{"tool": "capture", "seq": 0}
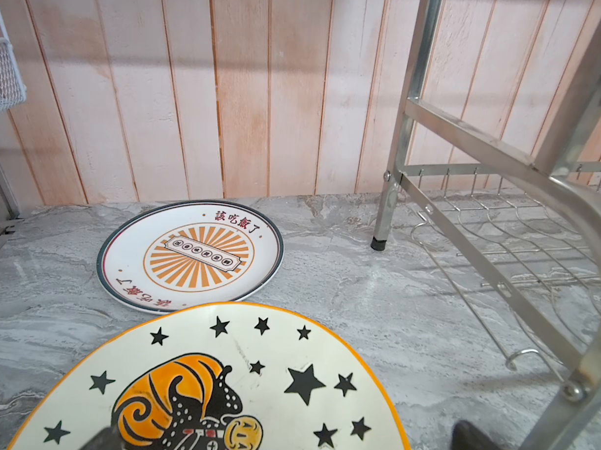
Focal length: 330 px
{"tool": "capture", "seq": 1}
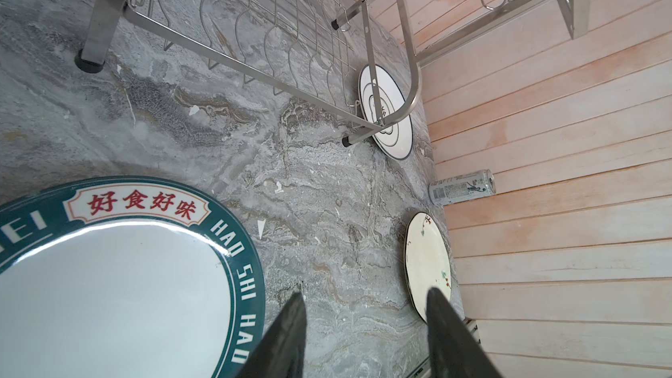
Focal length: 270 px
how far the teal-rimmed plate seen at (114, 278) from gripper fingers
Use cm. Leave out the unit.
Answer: 21.2
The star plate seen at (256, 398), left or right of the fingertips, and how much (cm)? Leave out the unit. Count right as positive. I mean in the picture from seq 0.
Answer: -1.8
